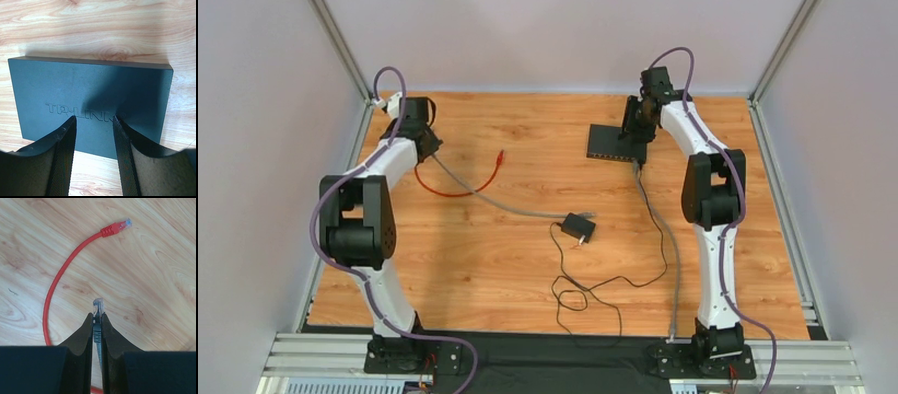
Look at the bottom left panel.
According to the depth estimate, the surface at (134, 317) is 23.4 cm from the camera.
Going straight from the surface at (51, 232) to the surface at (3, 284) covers 9.0 cm.
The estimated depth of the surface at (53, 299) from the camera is 21.1 cm.
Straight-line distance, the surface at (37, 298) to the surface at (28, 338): 5.5 cm.
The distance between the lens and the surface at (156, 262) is 23.4 cm.
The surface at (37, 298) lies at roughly 20.8 cm from the camera.
